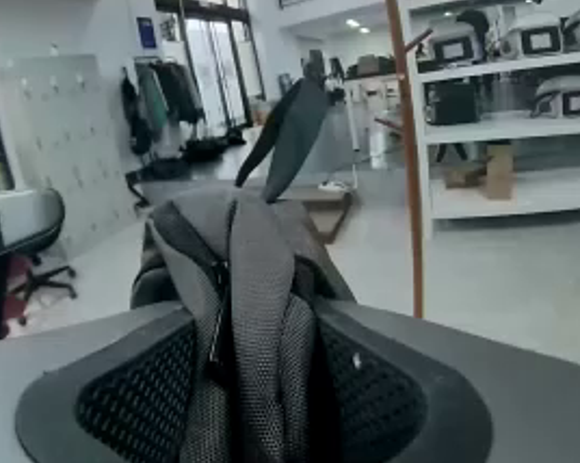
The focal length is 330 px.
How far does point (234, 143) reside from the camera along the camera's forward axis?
4.963 m

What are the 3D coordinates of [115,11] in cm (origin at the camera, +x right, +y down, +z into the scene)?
(-214.1, -261.6, 303.8)

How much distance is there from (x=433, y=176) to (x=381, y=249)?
81.0 cm

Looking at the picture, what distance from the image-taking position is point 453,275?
1.727 m

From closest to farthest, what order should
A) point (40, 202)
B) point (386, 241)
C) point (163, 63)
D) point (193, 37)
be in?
point (40, 202) → point (386, 241) → point (163, 63) → point (193, 37)

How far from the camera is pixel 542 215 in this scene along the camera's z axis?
6.478 feet

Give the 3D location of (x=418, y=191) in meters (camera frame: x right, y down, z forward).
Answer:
(0.370, -0.104, 0.920)

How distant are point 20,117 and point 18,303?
5.015ft

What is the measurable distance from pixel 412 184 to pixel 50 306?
2320 mm

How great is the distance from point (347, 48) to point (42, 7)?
8013 millimetres

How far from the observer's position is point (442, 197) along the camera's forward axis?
2.103 meters

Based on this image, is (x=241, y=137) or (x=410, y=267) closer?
(x=410, y=267)

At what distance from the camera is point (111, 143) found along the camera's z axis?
2.917 metres

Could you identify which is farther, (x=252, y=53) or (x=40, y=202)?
(x=252, y=53)

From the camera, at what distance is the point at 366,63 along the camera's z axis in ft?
9.129

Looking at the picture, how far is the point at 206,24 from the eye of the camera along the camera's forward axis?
504.3 centimetres

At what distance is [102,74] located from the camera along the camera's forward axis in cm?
308.2

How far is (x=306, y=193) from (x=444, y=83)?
1.312 meters

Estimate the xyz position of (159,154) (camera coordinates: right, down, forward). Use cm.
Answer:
(-162.2, -90.7, 376.2)

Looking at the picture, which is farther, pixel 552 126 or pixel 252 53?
pixel 252 53

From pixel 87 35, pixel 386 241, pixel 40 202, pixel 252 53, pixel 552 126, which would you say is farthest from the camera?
pixel 252 53

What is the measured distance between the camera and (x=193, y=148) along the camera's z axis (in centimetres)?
425.4

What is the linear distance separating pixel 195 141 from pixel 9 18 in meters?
2.828
